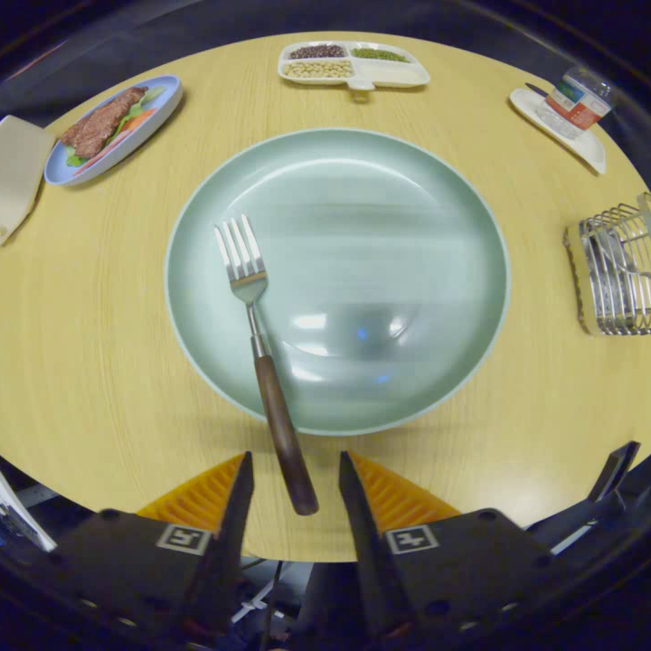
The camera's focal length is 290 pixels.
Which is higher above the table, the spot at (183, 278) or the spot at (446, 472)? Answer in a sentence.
It's the spot at (183, 278).
